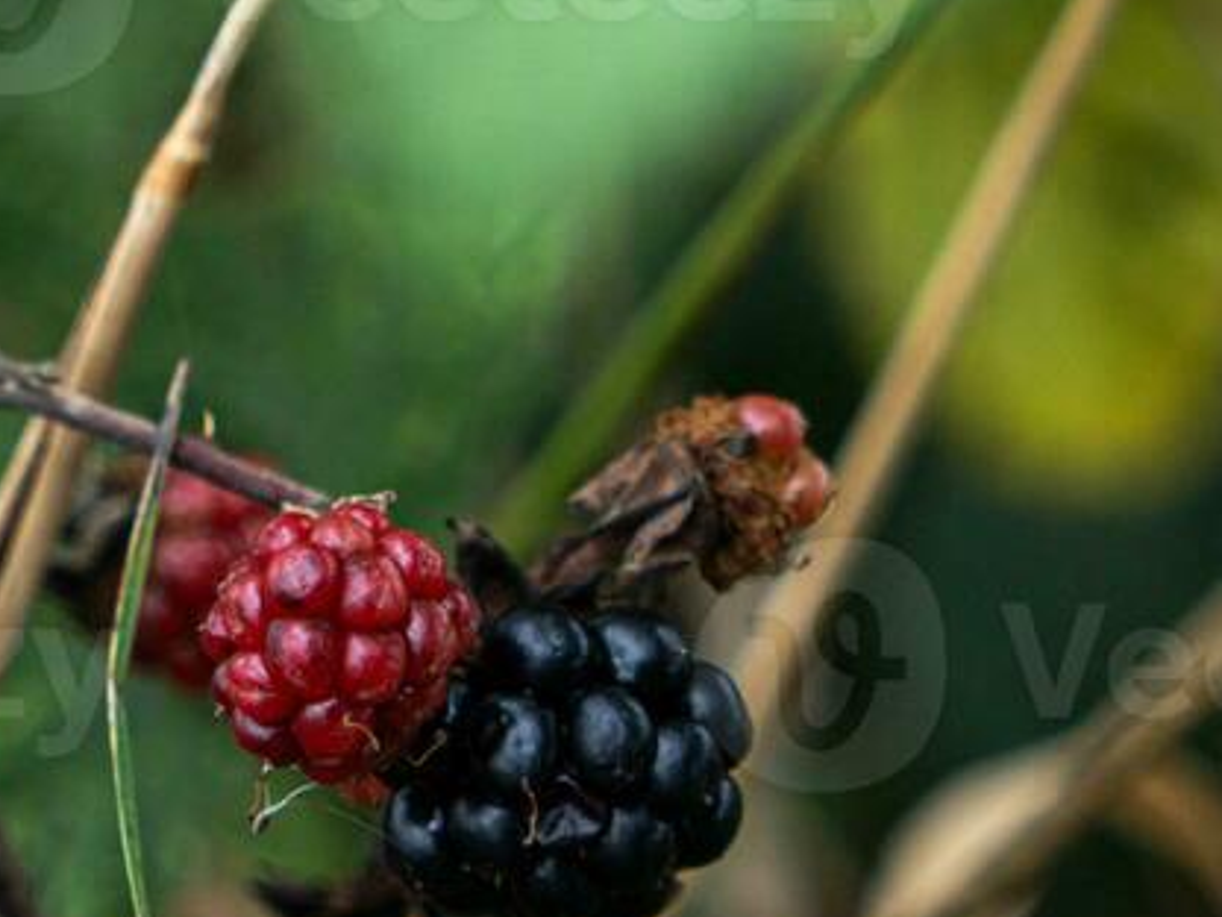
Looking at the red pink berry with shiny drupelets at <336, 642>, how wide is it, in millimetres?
15
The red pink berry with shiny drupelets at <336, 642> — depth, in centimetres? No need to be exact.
22
